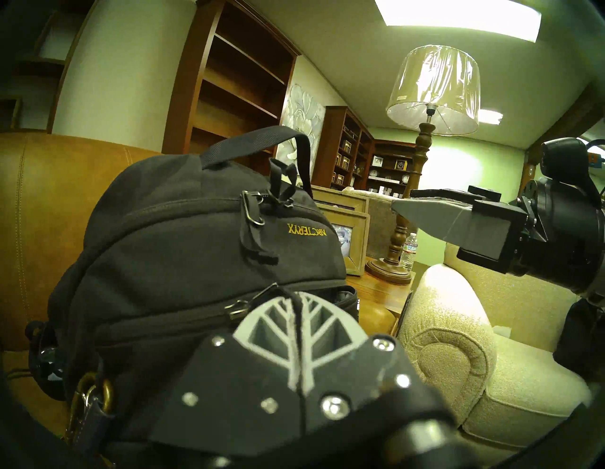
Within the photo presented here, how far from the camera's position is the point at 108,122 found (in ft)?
3.94

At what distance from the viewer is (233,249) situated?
0.13m

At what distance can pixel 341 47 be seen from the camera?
2226mm

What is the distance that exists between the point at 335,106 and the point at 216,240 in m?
3.49

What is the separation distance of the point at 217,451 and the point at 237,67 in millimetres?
2300

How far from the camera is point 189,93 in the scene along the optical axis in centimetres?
136.5

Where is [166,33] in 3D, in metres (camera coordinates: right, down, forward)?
(-0.929, -1.374, 1.266)

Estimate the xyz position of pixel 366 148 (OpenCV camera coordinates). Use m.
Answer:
(1.210, -1.560, 4.146)

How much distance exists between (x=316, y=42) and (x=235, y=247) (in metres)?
2.94

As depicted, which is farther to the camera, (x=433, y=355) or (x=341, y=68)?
(x=341, y=68)

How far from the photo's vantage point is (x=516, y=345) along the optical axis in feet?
2.35

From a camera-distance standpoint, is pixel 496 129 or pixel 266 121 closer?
pixel 266 121

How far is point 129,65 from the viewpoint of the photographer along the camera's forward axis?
46.09 inches

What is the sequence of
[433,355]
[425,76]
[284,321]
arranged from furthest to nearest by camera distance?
[425,76] → [433,355] → [284,321]

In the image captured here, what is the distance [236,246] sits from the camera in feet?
0.42

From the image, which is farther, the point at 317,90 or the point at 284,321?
the point at 317,90

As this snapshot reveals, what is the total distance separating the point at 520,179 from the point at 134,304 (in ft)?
17.07

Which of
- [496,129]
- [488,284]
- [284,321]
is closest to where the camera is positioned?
[284,321]

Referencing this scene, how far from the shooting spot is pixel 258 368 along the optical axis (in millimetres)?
64

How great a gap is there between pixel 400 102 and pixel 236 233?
92.1 centimetres

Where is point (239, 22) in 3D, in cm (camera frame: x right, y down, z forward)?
(-47.3, -161.1, 148.8)

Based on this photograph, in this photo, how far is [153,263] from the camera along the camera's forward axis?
0.341 feet

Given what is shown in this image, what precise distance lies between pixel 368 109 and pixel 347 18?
2.10 metres
